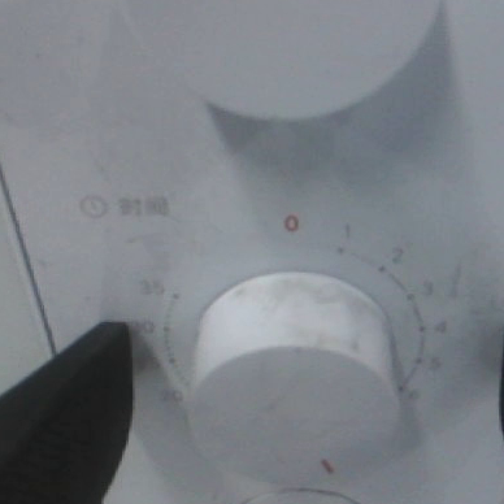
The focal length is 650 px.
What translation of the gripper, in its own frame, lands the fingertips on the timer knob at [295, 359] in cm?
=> Left by 0.4 cm / up by 1.1 cm / back by 1.4 cm
